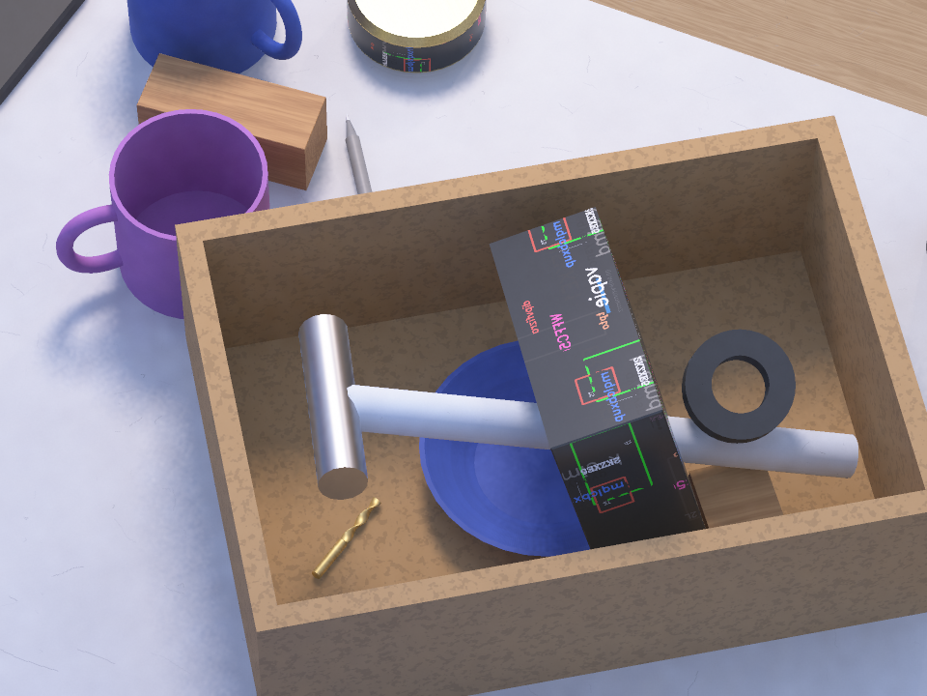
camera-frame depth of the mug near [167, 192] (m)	2.33
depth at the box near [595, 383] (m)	2.09
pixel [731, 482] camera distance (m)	2.19
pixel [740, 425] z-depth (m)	2.15
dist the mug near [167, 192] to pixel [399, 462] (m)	0.23
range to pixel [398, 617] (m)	2.07
